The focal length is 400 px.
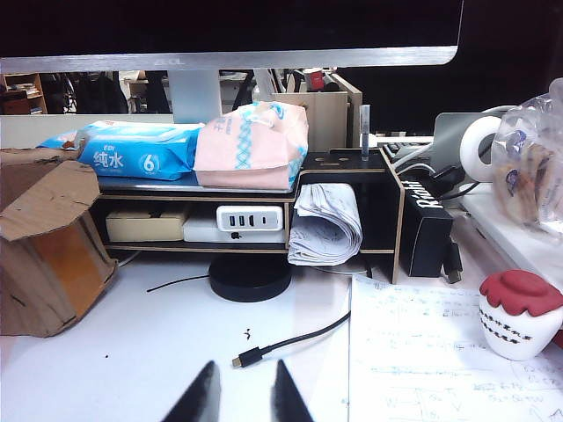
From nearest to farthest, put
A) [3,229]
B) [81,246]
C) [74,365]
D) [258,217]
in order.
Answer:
1. [3,229]
2. [74,365]
3. [81,246]
4. [258,217]

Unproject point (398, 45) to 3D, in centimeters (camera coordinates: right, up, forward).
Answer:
(12.1, 17.9, 43.6)

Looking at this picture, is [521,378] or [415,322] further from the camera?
[415,322]

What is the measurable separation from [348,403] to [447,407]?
0.247ft

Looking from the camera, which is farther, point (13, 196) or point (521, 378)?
point (13, 196)

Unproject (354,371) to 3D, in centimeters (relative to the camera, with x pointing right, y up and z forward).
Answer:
(5.8, -14.0, 34.6)

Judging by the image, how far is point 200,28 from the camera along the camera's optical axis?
0.45m

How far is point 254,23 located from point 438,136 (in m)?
0.36

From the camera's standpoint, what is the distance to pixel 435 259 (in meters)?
0.47

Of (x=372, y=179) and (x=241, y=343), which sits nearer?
(x=241, y=343)

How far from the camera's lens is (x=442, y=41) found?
0.43 metres

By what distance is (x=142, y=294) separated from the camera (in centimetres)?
46.2

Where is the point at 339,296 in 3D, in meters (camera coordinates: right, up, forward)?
(0.061, -0.099, 0.454)

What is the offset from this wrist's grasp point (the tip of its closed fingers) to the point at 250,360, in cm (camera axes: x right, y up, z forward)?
(-2.3, -9.6, 25.8)

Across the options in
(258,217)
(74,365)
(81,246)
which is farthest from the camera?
(258,217)

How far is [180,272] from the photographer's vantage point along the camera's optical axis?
50.6 centimetres

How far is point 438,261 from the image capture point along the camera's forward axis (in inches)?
18.70

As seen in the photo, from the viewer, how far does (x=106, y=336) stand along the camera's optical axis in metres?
0.40

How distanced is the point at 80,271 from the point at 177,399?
17.1cm

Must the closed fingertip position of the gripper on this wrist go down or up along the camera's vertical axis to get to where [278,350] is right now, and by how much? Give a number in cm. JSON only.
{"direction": "down", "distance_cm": 9.4}

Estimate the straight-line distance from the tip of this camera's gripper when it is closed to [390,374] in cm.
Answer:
28.5

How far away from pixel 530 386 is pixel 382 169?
281 mm

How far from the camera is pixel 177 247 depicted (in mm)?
485

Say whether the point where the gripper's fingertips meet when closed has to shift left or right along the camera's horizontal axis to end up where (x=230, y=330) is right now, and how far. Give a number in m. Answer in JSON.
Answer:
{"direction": "left", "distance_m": 0.047}

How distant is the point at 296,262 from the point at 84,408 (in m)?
0.23

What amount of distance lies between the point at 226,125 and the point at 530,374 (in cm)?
38.0

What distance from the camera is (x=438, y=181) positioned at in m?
0.63
